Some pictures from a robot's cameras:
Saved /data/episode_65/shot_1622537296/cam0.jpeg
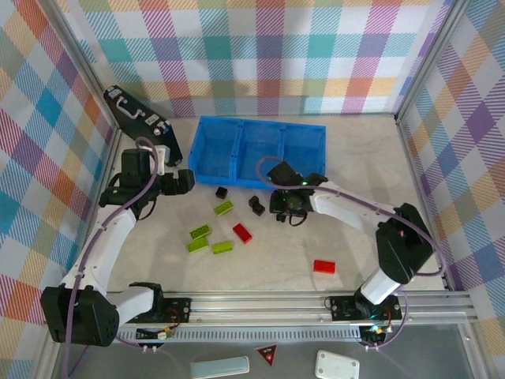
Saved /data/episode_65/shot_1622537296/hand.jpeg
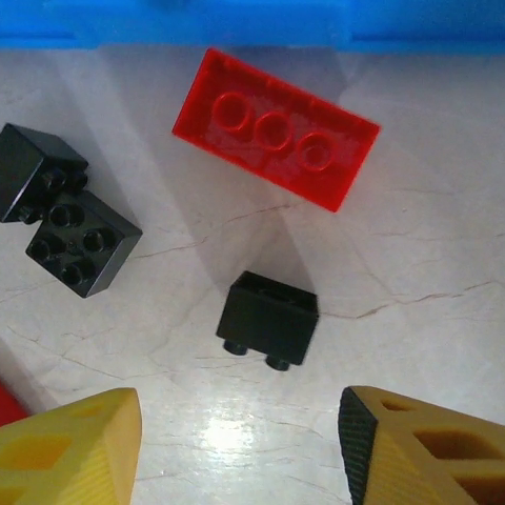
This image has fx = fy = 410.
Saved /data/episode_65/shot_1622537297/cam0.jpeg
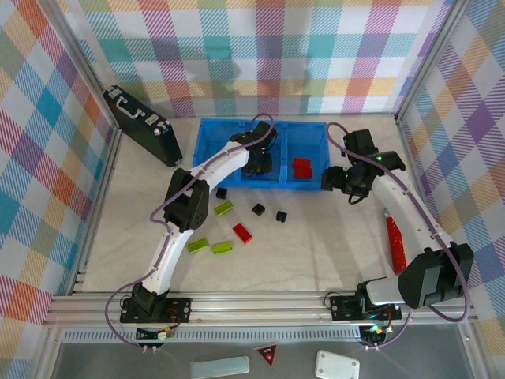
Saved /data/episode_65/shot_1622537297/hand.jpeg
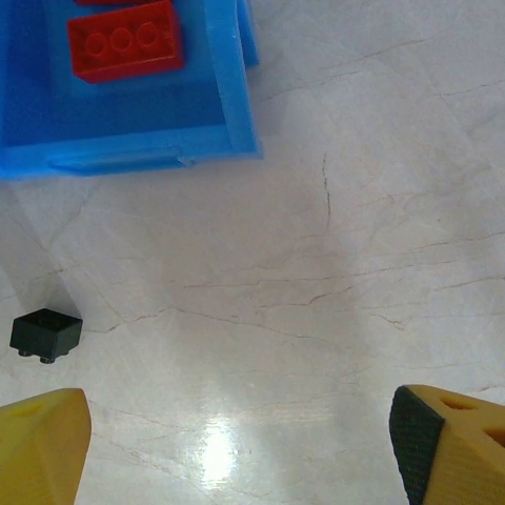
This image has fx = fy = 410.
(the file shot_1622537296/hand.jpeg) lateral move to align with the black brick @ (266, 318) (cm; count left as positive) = -0.9
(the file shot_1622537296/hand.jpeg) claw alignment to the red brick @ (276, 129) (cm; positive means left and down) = (-1.3, -4.8)
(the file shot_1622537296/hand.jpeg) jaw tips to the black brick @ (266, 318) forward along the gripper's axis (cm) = 4.7
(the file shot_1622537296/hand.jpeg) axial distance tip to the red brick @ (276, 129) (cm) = 7.8
